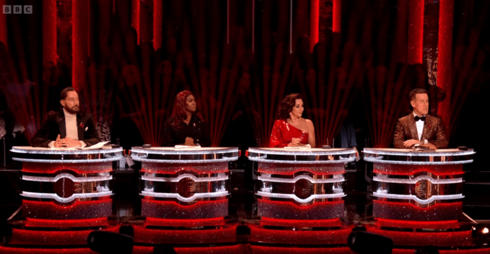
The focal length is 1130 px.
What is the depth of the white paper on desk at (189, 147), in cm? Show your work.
Edges: (174, 147), (201, 147)
Actual size ≈ 30.4 cm
Size in pixels = 201 − 174 = 27 px
Distance = focal length × actual size ÷ size in pixels = 1130 × 30.4 ÷ 27 = 1272.3 cm
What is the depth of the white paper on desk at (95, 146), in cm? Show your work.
Edges: (80, 148), (109, 141)
Actual size ≈ 32.6 cm
Size in pixels = √((109 − 80)² + (148 − 141)²) = 30 px
Distance = focal length × actual size ÷ size in pixels = 1130 × 32.6 ÷ 30 = 1227.9 cm
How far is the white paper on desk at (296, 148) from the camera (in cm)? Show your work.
Edges: (283, 148), (311, 146)
Actual size ≈ 30.9 cm
Size in pixels = √((311 − 283)² + (148 − 146)²) = 28 px
Distance = focal length × actual size ÷ size in pixels = 1130 × 30.9 ÷ 28 = 1247.0 cm
